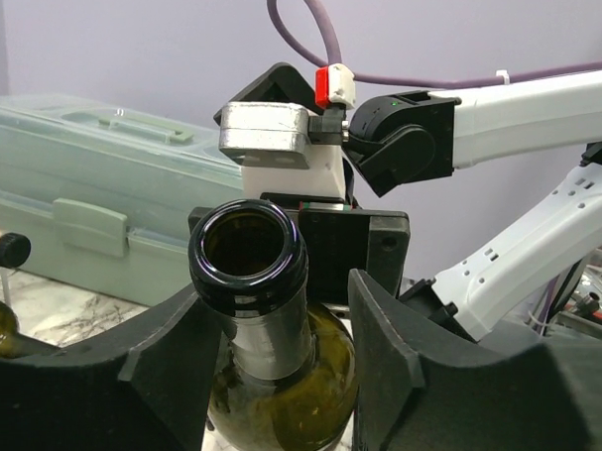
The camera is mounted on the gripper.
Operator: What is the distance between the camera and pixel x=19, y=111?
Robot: 46.7 cm
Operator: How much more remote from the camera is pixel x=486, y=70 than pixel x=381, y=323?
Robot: 49.8 cm
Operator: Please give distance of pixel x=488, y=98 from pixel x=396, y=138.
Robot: 8.0 cm
